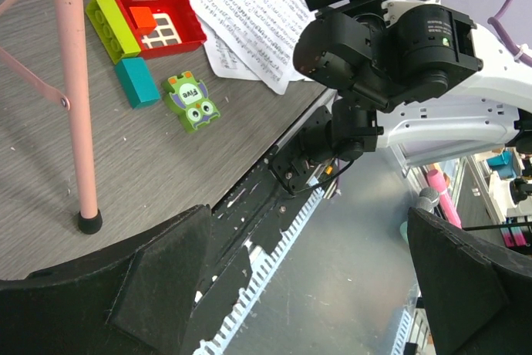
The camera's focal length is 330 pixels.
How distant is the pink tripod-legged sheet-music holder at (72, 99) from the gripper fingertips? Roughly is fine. 183 mm
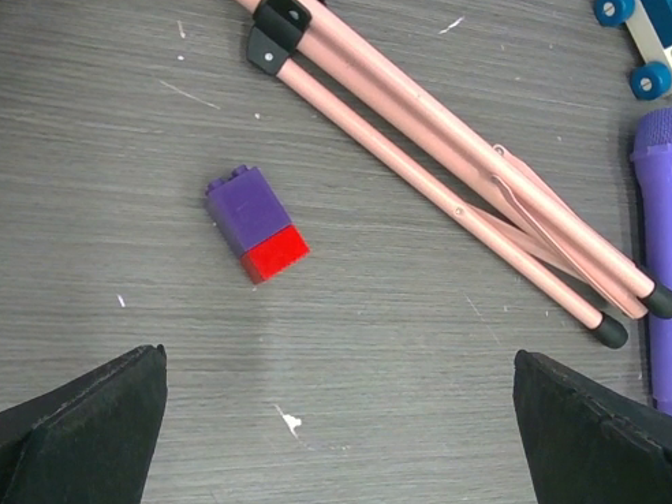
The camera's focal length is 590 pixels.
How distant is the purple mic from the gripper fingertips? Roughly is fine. 373 mm
